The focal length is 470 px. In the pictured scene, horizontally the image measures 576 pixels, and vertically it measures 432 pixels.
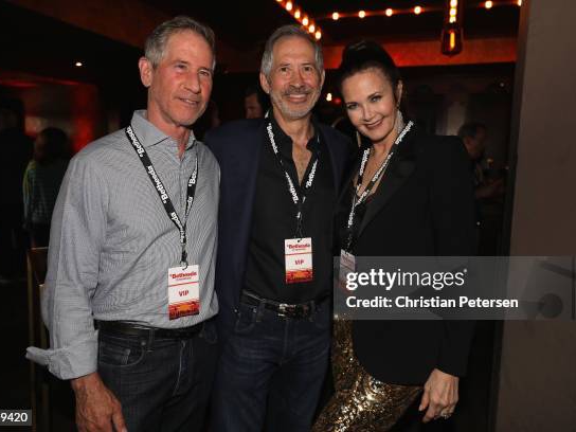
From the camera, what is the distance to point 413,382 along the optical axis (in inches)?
60.8

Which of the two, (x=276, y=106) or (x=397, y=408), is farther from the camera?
(x=276, y=106)

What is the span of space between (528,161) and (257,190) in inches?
42.4

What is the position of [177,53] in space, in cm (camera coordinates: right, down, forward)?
(-38, -56, 160)

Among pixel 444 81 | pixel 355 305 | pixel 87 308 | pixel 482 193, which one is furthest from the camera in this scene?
pixel 444 81

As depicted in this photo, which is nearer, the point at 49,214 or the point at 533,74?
the point at 533,74

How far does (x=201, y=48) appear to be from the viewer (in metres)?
1.63

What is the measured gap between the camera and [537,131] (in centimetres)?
185

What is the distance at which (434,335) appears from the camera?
5.08 ft

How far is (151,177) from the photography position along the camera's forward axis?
1.49 meters

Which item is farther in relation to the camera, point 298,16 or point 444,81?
point 444,81

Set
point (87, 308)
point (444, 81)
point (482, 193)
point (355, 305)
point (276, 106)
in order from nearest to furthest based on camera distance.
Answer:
1. point (87, 308)
2. point (355, 305)
3. point (276, 106)
4. point (482, 193)
5. point (444, 81)

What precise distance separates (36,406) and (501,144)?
9089 millimetres

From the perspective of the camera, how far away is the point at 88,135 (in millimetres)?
10815

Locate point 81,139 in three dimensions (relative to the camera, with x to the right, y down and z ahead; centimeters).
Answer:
(-488, -181, 1094)

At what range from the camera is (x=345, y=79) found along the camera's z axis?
166cm

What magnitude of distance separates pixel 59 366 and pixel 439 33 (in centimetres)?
944

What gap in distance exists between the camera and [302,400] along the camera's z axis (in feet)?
6.57

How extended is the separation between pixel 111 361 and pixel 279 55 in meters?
1.37

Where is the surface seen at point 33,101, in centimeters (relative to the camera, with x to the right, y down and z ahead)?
(-629, -284, 1143)

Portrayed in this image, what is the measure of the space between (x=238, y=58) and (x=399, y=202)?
9.96 metres

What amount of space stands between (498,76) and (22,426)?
928 cm

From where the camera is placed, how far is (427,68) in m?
9.26
